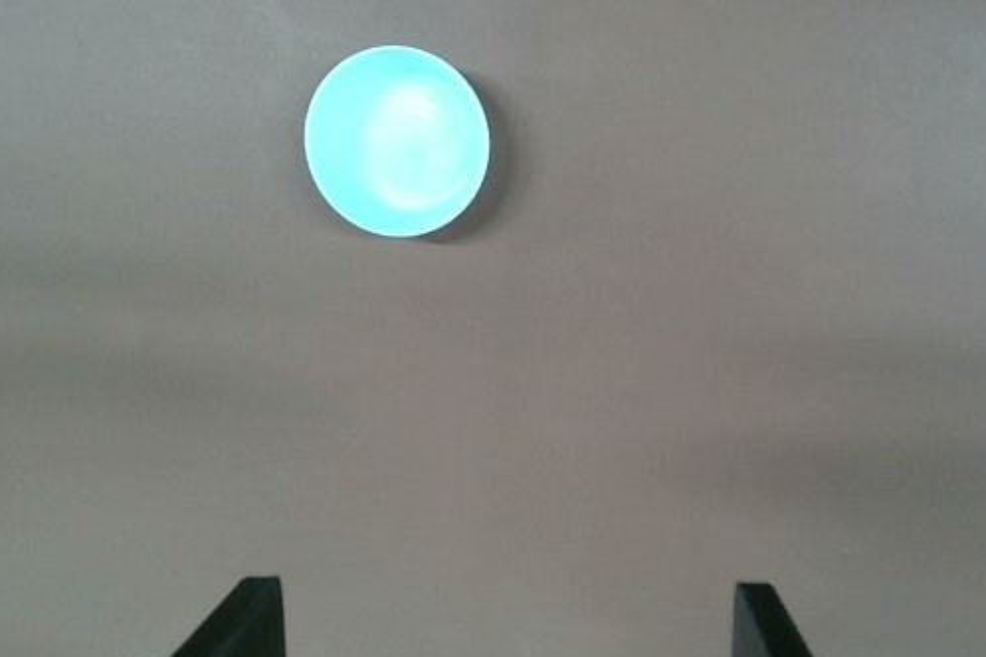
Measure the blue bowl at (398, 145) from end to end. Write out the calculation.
Physical size ≈ 12.3 cm
Opposite edges: (397, 46), (397, 236)
Size in the image = 236 − 46 = 190 px
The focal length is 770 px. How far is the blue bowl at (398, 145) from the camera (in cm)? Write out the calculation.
Depth = focal length × physical size ÷ size in the image = 770 × 12.3 ÷ 190 = 49.8 cm
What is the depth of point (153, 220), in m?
0.554
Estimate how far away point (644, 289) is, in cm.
54.4
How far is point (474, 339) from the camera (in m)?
0.559
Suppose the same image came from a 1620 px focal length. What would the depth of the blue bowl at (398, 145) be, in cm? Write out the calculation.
Depth = focal length × physical size ÷ size in the image = 1620 × 12.3 ÷ 190 = 104.9 cm
